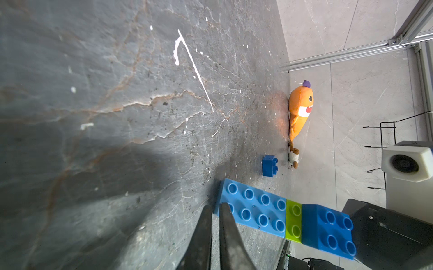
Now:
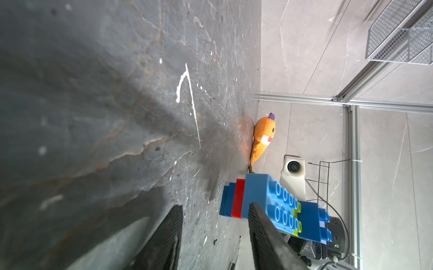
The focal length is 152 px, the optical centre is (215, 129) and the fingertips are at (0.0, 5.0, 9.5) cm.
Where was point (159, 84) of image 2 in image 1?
[154, 48]
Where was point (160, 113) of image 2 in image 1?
[161, 73]
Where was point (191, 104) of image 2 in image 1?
[193, 68]
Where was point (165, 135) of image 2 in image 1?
[170, 93]
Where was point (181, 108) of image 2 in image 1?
[183, 70]
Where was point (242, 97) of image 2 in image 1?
[261, 66]
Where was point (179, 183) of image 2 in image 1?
[195, 139]
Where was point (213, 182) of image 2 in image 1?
[237, 147]
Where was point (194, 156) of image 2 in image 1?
[207, 117]
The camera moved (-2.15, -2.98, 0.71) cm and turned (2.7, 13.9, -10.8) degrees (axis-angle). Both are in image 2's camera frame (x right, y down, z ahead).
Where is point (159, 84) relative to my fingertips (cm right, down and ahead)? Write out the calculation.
In image 1: (154, 48)
Lens distortion: small
Corrected for the turn = (154, 48) rotated by (-2.7, -13.9, 10.8) degrees = (127, 33)
Parallax in y = 33 − 84 = -51 px
Pixels from centre = 33 − 129 = -96 px
Depth = (focal length × move down − pixels from centre × move ahead) ÷ parallax = (152 × (-2.98) − (-96) × 0.71) ÷ (-51) = (-452.96 − (-68.16)) ÷ (-51) = -384.8 ÷ (-51) = 7.5 cm
Right of the camera = (x − centre x) × depth ÷ focal length = (159 − 215) × 7.5 ÷ 152 = -2.8 cm
Down from the camera = (y − centre y) × depth ÷ focal length = (84 − 129) × 7.5 ÷ 152 = -2.2 cm
From the fingertips = (right, down, depth) − fingertips = (-2.8, -2.2, 7.5) − (0.0, 5.0, 9.5) = (-2.8, -7.2, -2.0) cm
Between the fingers? no
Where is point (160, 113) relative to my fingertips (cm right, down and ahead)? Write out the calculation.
In image 1: (161, 73)
Lens distortion: small
Corrected for the turn = (161, 73) rotated by (-2.7, -13.9, 10.8) degrees = (129, 61)
Parallax in y = 61 − 113 = -52 px
Pixels from centre = 61 − 129 = -68 px
Depth = (focal length × move down − pixels from centre × move ahead) ÷ parallax = (152 × (-2.98) − (-68) × 0.71) ÷ (-52) = (-452.96 − (-48.28)) ÷ (-52) = -404.68 ÷ (-52) = 7.8 cm
Right of the camera = (x − centre x) × depth ÷ focal length = (160 − 215) × 7.8 ÷ 152 = -2.8 cm
Down from the camera = (y − centre y) × depth ÷ focal length = (113 − 129) × 7.8 ÷ 152 = -0.8 cm
From the fingertips = (right, down, depth) − fingertips = (-2.8, -0.8, 7.8) − (0.0, 5.0, 9.5) = (-2.8, -5.8, -1.7) cm
Between the fingers? no
